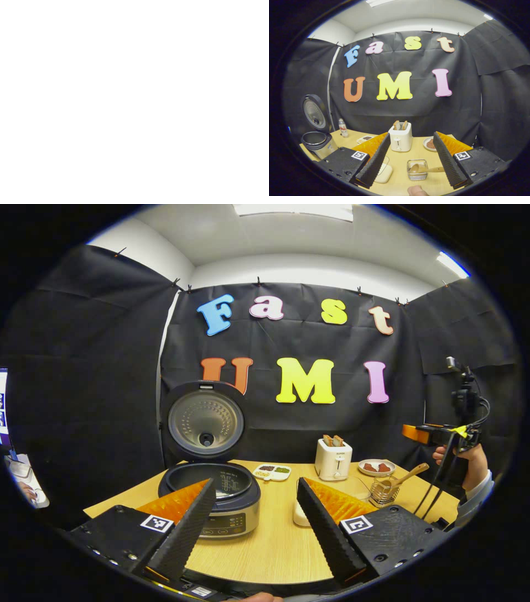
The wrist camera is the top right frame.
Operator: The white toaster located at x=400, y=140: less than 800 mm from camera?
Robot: Yep.
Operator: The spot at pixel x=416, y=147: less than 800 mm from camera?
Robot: Yep.
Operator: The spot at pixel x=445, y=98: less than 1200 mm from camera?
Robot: Yep.
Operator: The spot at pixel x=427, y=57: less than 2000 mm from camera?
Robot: Yep.
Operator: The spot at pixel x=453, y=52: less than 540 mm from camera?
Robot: Nope.
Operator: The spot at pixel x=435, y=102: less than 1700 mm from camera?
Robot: Yep.
